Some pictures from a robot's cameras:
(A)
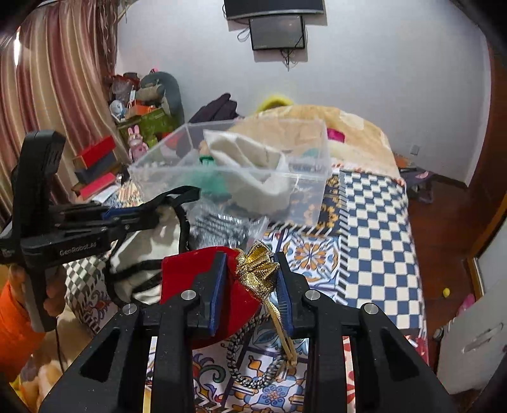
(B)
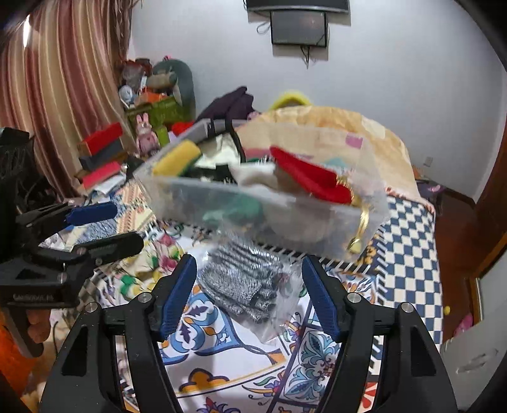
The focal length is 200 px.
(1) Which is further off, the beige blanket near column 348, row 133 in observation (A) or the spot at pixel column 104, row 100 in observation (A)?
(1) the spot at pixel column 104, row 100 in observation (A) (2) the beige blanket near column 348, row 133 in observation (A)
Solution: (1)
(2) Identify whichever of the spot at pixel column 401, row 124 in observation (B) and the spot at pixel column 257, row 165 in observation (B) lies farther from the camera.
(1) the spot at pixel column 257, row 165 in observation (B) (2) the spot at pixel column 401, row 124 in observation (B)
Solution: (2)
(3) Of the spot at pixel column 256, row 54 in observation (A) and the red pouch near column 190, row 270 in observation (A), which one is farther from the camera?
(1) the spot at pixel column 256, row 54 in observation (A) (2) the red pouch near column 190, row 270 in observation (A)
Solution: (1)
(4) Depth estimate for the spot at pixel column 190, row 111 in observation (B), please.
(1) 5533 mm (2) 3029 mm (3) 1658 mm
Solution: (3)
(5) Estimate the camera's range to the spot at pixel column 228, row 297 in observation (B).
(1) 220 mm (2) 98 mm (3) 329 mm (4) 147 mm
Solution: (4)
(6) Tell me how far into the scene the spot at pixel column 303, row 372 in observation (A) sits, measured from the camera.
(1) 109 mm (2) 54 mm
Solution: (1)
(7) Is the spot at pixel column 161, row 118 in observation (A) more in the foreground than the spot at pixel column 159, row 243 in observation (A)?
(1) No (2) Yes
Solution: (1)
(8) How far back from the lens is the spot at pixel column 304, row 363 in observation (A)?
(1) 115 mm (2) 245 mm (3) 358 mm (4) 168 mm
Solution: (1)
